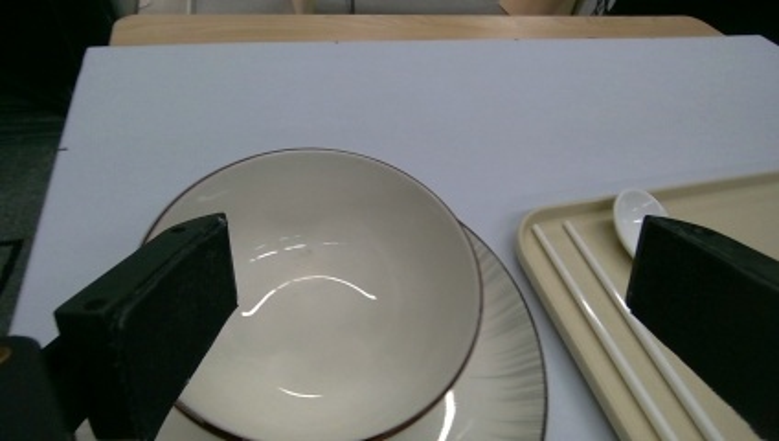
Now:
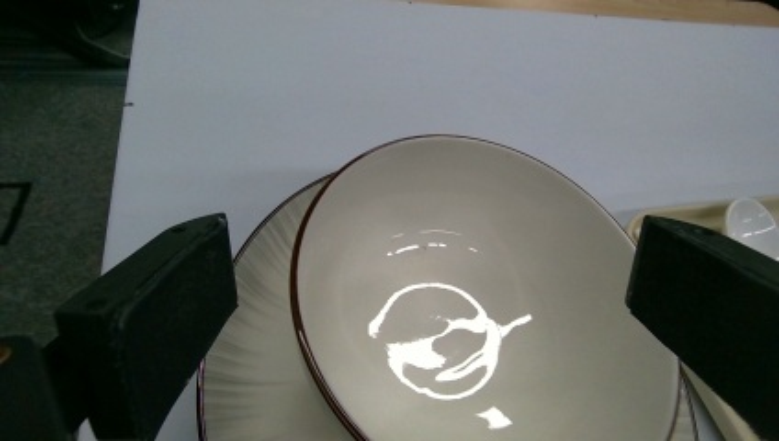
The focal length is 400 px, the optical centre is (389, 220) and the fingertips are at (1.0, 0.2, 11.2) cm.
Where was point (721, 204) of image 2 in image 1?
[612, 197]
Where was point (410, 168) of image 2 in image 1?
[275, 180]
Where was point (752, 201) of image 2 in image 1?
[639, 191]
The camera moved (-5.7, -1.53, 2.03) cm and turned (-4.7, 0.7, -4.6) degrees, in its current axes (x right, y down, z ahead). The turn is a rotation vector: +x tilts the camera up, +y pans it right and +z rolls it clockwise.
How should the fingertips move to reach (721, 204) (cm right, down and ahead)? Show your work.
Same point in image 1: (612, 197)
Lens distortion: small
With the camera's turn undone = (612, 197) rotated by (4.7, -0.7, 4.6) degrees = (609, 182)
Disparity in x = 609 - 721 = -112 px
Pixels from centre = 609 - 389 = 220 px
Depth = (focal length * move right - pixels from centre * move ahead) / disparity = (400 * (-5.7) - 220 * 2.03) / (-112) = (-2280 - 446.6) / (-112) = -2726.6 / (-112) = 24.3 cm
Right of the camera: about 20.4 cm
Down from the camera: about -1.0 cm
From the fingertips = (right, down, depth) - fingertips = (20.4, -1.0, 24.3) - (1.0, 0.2, 11.2) = (19.4, -1.2, 13.1) cm
If I closed now, would that point be between the fingertips? no
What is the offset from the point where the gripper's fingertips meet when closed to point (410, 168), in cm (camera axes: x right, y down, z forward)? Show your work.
Same point in image 1: (275, 180)
Lens distortion: small
With the camera's turn undone = (275, 180) rotated by (4.7, -0.7, 4.6) degrees = (273, 137)
Disparity in x = 273 - 410 = -137 px
Pixels from centre = 273 - 389 = -116 px
Depth = (focal length * move right - pixels from centre * move ahead) / disparity = (400 * (-5.7) - (-116) * 2.03) / (-137) = (-2280 - (-235.48)) / (-137) = -2044.52 / (-137) = 14.9 cm
Right of the camera = (x - centre x) * depth / focal length = (410 - 389) * 14.9 / 400 = 0.8 cm
Down from the camera = (y - centre y) * depth / focal length = (168 - 220) * 14.9 / 400 = -1.9 cm
From the fingertips = (right, down, depth) - fingertips = (0.8, -1.9, 14.9) - (1.0, 0.2, 11.2) = (-0.2, -2.1, 3.7) cm
If I closed now, would that point be between the fingertips? no
